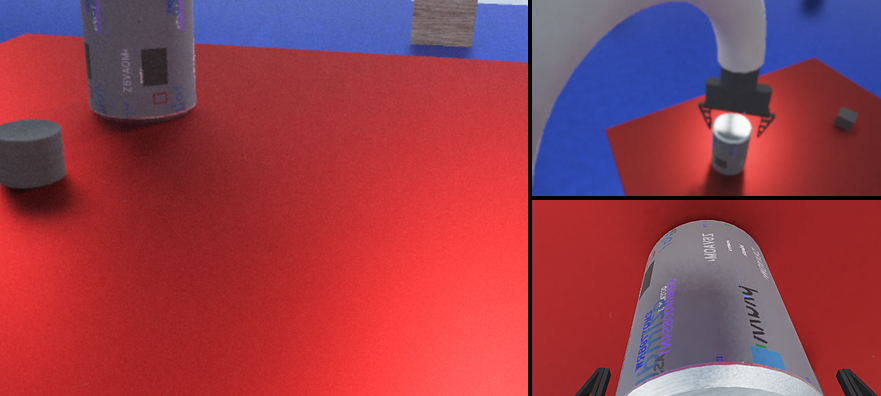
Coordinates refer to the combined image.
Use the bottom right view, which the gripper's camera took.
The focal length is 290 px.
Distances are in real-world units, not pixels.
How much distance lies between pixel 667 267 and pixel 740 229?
5.7cm

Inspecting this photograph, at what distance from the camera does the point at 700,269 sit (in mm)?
118

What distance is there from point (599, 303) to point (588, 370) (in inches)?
2.88

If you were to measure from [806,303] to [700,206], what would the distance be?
0.331 ft

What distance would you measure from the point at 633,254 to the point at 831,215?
117mm

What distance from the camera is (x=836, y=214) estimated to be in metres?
0.166

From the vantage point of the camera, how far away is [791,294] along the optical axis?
0.651ft

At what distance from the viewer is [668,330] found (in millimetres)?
93

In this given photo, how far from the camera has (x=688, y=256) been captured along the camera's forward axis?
12.8cm

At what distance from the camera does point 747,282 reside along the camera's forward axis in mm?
115

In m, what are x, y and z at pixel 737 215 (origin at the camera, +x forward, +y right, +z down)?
(0.163, 0.018, -0.047)

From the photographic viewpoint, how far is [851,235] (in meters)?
0.174

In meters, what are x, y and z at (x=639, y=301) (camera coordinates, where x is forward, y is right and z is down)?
(0.132, -0.031, 0.001)

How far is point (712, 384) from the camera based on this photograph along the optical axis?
7.7 cm
